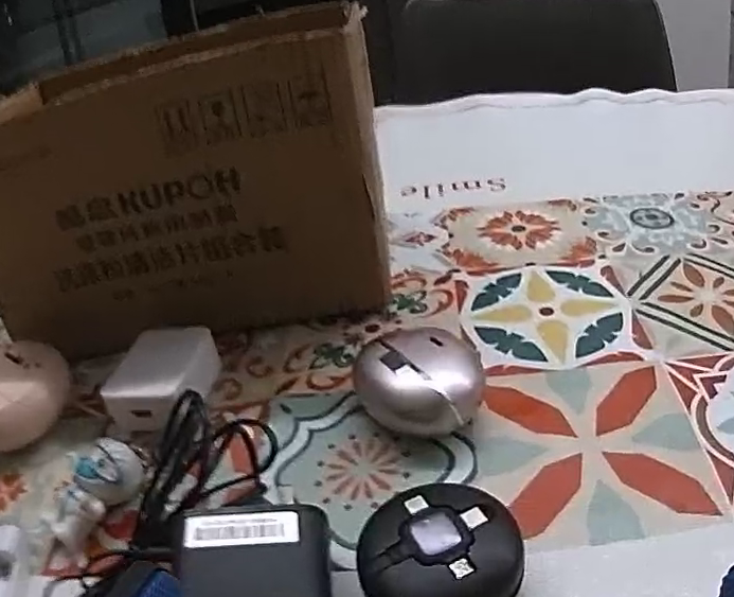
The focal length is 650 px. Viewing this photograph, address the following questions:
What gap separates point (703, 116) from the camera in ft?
1.88

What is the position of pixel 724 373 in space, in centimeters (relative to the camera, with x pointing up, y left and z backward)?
(-3.1, -15.9, -25.9)

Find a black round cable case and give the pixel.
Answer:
[440, 566]

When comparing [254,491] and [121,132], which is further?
[121,132]

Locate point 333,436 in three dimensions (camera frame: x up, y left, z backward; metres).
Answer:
(-0.057, 0.015, -0.270)

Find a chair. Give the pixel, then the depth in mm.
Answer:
[533,39], 807 mm

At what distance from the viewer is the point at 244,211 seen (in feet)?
1.02

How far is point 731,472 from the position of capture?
0.21 meters

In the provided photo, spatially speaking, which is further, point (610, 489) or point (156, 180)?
point (156, 180)

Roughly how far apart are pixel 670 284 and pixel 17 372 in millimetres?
349

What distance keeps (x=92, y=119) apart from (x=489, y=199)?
274 mm

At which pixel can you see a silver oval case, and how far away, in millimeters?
(417, 375), 251 millimeters

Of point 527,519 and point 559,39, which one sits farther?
point 559,39

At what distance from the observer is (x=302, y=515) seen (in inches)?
7.90

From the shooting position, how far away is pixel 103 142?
289 millimetres

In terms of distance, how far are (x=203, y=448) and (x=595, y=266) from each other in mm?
235

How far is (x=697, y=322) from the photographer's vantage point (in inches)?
11.63

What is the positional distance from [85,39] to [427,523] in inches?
68.07

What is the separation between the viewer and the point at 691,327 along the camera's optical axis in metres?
0.29

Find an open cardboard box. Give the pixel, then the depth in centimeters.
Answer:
[175, 189], 30.4 centimeters

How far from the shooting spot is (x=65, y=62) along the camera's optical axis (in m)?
1.56
